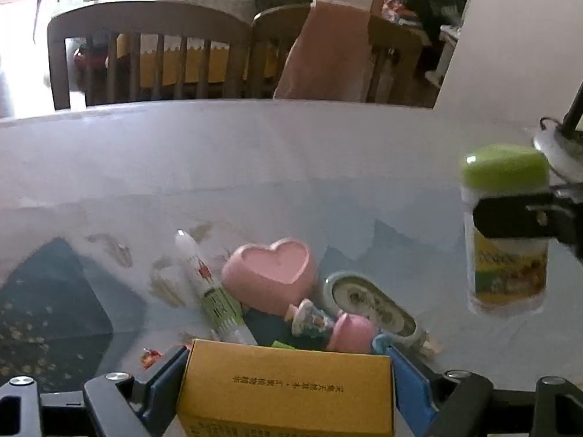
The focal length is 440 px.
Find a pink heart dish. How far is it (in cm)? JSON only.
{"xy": [274, 277], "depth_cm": 29.8}
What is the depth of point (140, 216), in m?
0.35
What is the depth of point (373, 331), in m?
0.27
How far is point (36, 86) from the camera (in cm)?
198.4
